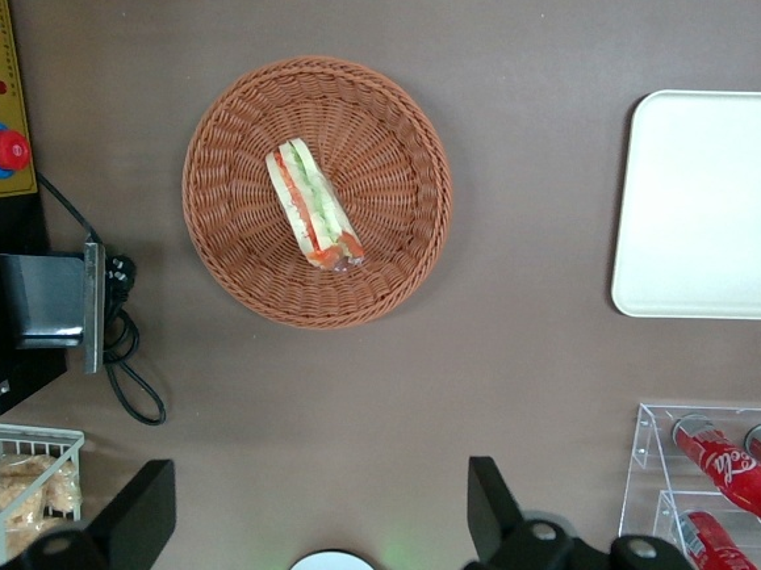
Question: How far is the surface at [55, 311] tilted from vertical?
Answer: 77°.

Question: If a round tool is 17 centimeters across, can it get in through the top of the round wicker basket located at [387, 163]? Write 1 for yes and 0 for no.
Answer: 1

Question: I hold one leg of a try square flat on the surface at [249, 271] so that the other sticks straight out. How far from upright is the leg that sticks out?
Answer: 53°.

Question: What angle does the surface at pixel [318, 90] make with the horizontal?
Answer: 56°.

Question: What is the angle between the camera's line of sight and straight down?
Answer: 16°.

